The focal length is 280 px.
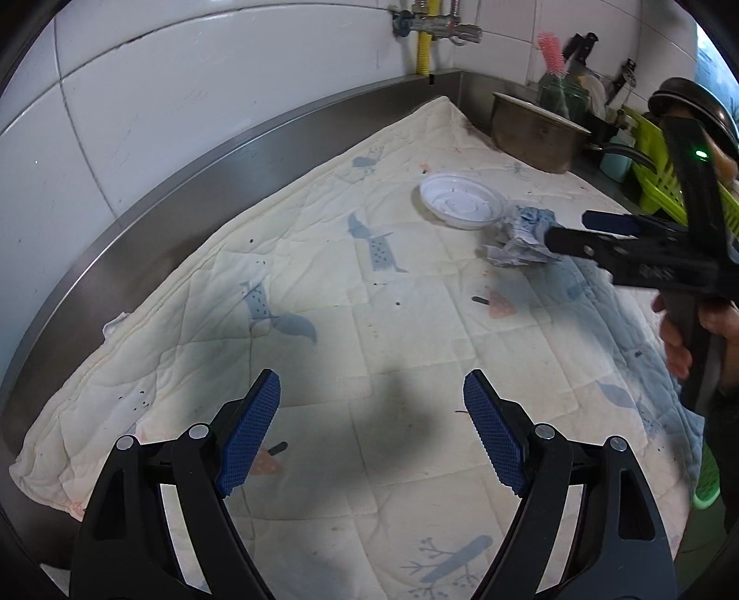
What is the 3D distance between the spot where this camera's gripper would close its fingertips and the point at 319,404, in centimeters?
6.0

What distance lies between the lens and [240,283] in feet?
0.638

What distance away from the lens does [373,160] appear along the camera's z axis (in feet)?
0.980

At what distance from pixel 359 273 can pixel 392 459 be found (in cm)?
14.6

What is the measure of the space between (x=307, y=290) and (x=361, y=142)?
0.178 meters

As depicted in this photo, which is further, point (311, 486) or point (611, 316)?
point (611, 316)

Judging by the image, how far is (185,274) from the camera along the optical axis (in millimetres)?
148

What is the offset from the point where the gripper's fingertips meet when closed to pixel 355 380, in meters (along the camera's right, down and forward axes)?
(-0.010, 0.018, 0.049)

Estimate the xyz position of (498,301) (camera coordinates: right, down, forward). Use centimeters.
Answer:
(10.3, 0.2, 21.6)

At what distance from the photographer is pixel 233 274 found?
0.185 meters

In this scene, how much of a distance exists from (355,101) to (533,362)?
0.291m

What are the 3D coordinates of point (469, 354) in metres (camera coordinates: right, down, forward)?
(0.069, 0.039, 0.189)

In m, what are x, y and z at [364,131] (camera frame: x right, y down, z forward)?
(-0.008, -0.185, 0.275)

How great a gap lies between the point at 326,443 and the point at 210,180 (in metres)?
0.186

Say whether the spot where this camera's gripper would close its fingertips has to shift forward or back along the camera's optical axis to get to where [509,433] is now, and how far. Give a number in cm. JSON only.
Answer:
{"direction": "back", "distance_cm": 6.0}

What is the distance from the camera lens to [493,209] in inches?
11.51

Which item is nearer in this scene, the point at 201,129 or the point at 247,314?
the point at 201,129

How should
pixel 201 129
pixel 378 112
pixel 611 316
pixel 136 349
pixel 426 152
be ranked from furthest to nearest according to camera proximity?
pixel 426 152 → pixel 378 112 → pixel 611 316 → pixel 201 129 → pixel 136 349

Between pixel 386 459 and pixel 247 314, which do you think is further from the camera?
pixel 247 314

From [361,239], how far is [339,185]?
0.063 metres

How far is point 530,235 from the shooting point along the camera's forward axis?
20.2 centimetres

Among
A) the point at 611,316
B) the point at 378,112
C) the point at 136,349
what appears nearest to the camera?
the point at 136,349

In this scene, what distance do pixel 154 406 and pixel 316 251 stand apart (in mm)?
185

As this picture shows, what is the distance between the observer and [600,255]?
127 millimetres

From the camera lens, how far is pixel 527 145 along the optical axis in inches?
13.95

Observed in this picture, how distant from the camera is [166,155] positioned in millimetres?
133

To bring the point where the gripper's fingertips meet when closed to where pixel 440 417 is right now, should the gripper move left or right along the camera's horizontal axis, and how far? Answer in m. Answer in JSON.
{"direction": "right", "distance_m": 0.043}
